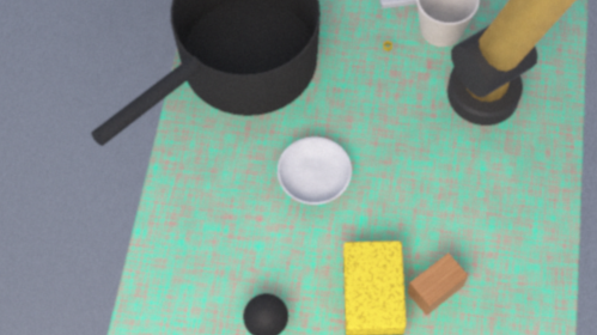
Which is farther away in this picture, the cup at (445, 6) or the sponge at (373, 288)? the cup
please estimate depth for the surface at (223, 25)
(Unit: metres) Roughly 1.57 meters from the viewpoint.
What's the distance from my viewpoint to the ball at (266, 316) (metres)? Its depth is about 1.33 meters.
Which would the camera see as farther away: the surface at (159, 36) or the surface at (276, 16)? The surface at (159, 36) is more distant.
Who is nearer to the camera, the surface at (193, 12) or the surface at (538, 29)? The surface at (538, 29) sits closer.
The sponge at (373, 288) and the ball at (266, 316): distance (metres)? About 0.14 meters, straight-line.
